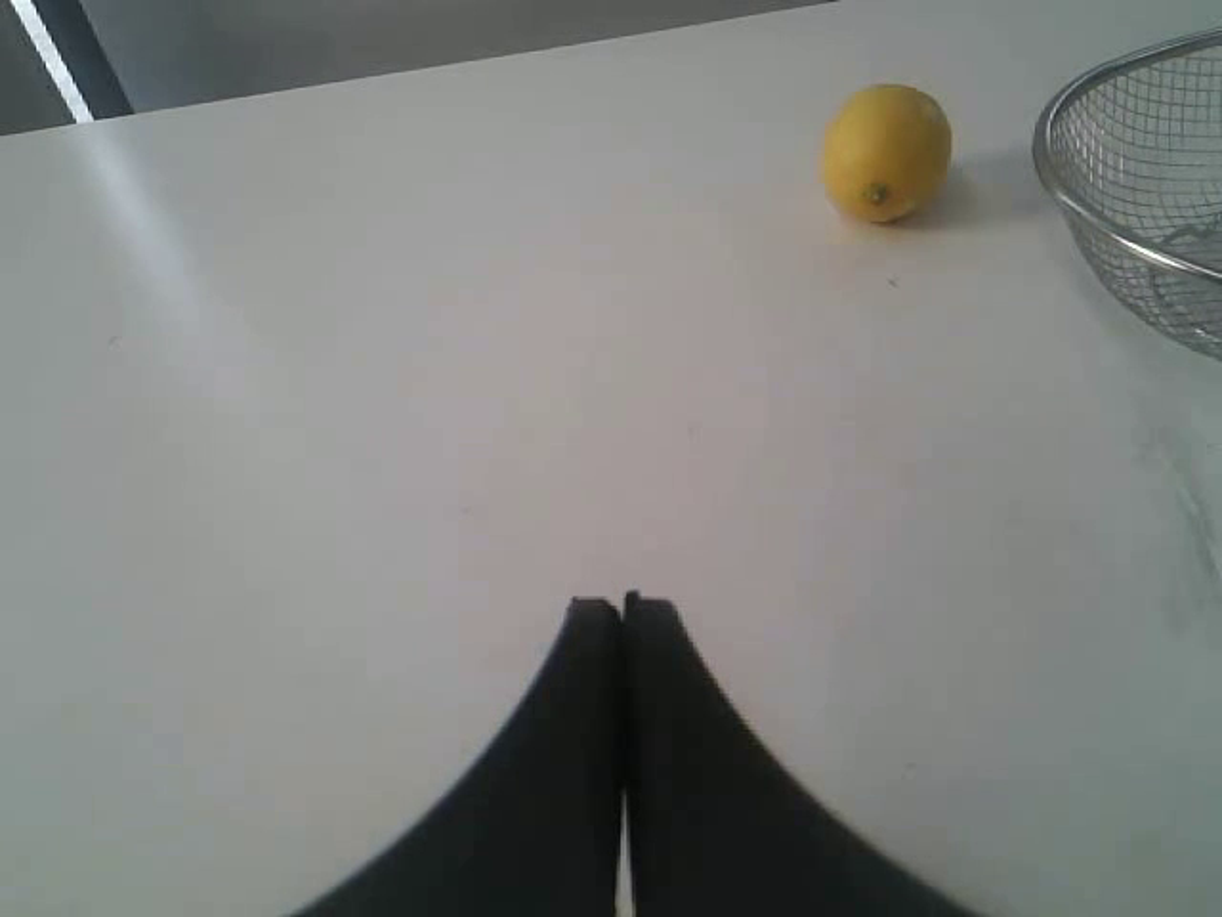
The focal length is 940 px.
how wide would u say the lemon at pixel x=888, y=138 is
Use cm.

5.4 centimetres.

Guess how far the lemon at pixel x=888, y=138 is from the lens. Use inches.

15.8 inches.

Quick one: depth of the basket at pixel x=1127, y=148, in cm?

39.5 centimetres.

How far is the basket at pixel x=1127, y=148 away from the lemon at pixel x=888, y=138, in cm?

9.8 centimetres.

